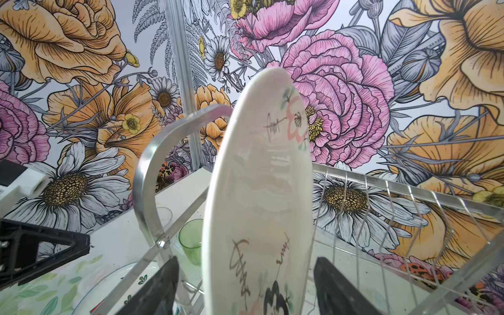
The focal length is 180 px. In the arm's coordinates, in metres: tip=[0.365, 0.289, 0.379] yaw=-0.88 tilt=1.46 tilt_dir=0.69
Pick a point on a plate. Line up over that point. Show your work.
Plate: at (256, 243)
Going straight down, the gripper lands at: (244, 270)
Error right in the picture ≈ 0.007 m
Error up in the picture ≈ 0.020 m
Picture right, in the arm's axes = (cos(yaw), sin(yaw)) = (cos(-0.88), sin(-0.88)) = (0.637, -0.771)
Picture up, in the arm's axes = (-sin(yaw), cos(yaw)) = (0.771, 0.637)
Move = error right · picture right + error up · picture up = 0.007 · (0.637, -0.771) + 0.020 · (0.771, 0.637) = (0.020, 0.007) m
Target = tip + move = (0.365, 0.289) + (0.020, 0.007) = (0.385, 0.296) m
Distance to move = √(0.020² + 0.007²) = 0.021 m
Lined up before the move (within 0.02 m)? 0.021 ≥ 0.02, so no
